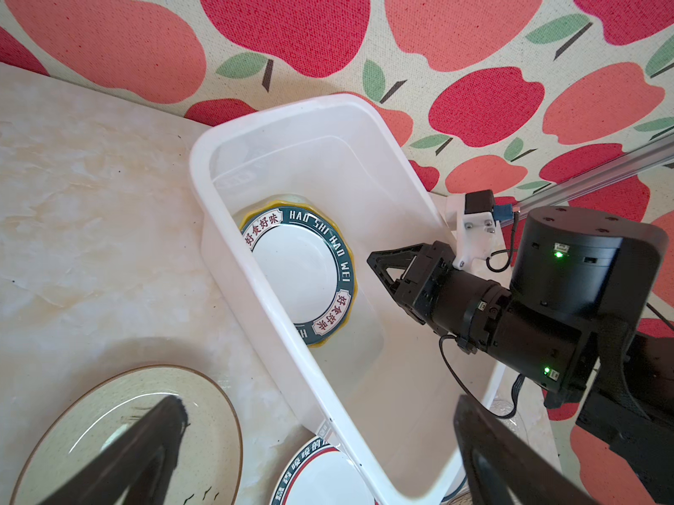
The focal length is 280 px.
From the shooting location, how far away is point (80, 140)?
1.040 ft

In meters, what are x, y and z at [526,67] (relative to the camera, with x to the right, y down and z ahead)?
(0.263, -0.242, 0.410)

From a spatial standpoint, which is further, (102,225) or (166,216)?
(166,216)

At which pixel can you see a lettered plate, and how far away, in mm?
(295, 280), 387 mm

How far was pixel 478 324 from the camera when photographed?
0.249m

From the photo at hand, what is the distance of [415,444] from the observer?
280mm

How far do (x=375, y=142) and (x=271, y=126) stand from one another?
0.445ft

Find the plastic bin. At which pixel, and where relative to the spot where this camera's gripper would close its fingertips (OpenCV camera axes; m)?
(201, 175), offset (-0.094, -0.103, 0.108)

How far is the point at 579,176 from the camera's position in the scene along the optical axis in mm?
666

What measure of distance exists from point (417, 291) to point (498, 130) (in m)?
0.403

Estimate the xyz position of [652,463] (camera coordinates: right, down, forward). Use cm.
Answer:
(17.6, 11.1, 17.5)

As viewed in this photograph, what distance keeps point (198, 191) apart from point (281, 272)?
193 mm

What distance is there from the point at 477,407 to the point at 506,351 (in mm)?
173

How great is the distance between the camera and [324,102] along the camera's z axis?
292 mm

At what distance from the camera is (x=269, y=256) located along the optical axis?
37.4 centimetres

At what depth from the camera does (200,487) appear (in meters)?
0.284

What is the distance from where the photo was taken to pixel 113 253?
0.304m

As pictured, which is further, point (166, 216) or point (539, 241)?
point (166, 216)

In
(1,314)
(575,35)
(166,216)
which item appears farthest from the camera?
(575,35)
